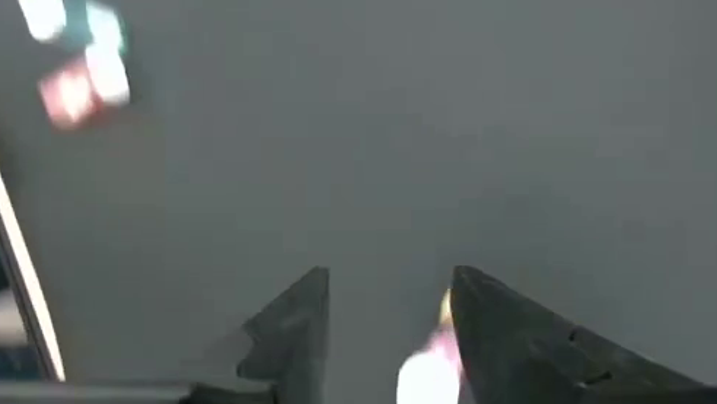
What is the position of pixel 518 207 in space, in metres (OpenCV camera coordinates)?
(0.084, 0.003, 0.252)

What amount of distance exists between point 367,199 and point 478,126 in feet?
0.246

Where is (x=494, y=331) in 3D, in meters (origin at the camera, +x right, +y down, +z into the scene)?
(0.023, 0.022, 0.082)

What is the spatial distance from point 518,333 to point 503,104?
0.662 feet

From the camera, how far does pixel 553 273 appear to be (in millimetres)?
247

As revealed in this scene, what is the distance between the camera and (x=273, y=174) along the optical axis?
0.300 m

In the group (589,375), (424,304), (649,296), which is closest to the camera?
(589,375)

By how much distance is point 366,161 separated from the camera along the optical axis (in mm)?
280

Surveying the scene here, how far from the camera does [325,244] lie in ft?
0.949

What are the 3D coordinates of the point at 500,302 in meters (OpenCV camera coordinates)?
(0.025, 0.018, 0.084)

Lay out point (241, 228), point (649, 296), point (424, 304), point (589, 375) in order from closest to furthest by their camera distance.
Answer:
point (589, 375), point (649, 296), point (424, 304), point (241, 228)

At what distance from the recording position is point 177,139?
1.065 ft

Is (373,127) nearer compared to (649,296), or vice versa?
(649,296)

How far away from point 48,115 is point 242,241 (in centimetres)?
20.3

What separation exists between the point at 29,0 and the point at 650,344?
1.321ft

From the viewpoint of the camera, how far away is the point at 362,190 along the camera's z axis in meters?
0.281

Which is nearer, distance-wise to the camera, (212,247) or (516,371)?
(516,371)

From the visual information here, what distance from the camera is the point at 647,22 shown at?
232 millimetres

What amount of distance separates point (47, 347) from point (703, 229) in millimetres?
447

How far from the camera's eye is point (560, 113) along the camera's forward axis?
0.804ft

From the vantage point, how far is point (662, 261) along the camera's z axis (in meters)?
0.230

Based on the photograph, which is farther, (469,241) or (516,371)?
(469,241)

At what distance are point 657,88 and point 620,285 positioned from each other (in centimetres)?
9.8
